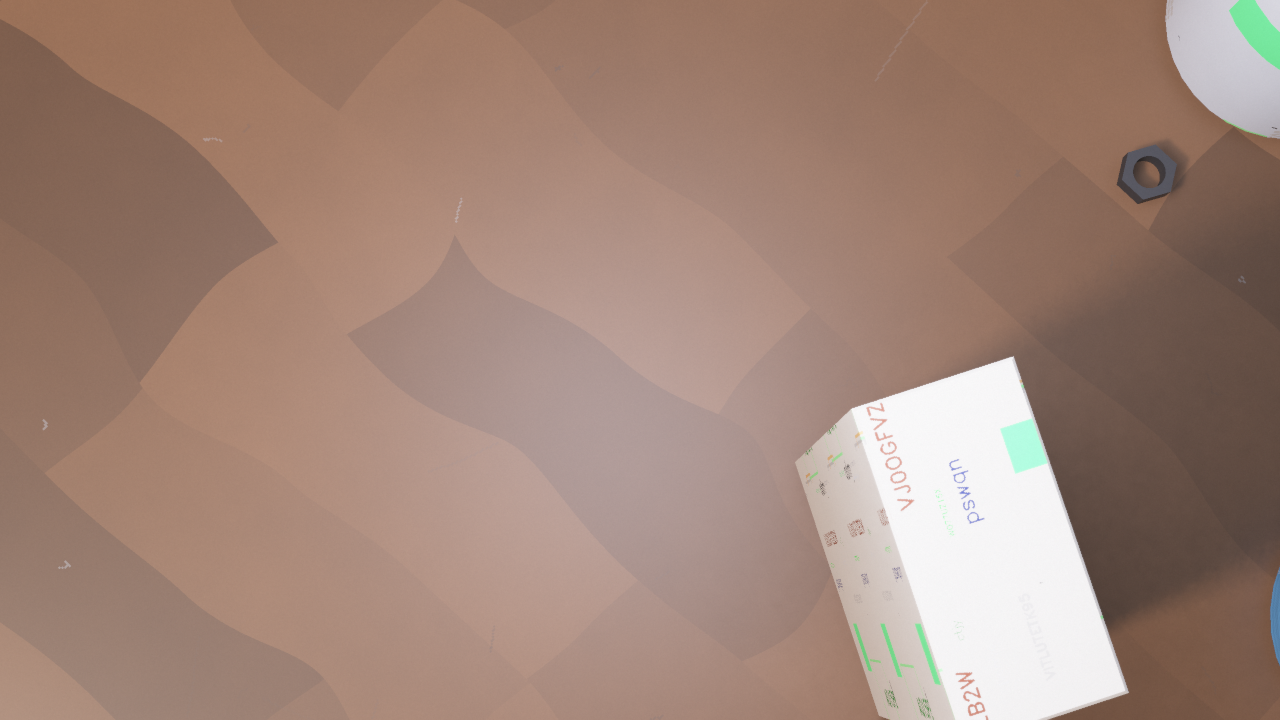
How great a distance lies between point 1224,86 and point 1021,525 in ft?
0.760

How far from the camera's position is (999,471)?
559 mm

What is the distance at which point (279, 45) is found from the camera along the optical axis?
2.503ft

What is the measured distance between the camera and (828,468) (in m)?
0.655

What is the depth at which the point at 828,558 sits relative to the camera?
0.739 metres

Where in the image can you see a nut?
(1159, 162)

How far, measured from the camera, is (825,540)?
73.0cm

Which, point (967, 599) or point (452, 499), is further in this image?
point (452, 499)

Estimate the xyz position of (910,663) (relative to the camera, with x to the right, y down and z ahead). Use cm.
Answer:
(7.0, 7.9, 60.8)

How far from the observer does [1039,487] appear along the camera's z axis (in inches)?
22.01

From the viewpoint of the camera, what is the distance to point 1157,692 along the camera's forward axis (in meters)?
0.741

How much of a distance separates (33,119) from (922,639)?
14.11 inches

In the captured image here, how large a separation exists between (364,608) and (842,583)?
0.497ft

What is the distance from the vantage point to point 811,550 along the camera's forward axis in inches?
29.36

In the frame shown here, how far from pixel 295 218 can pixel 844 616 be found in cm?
21.7

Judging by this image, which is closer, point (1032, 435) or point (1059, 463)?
point (1032, 435)

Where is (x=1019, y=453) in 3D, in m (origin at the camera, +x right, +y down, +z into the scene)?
(0.091, 0.022, 0.560)
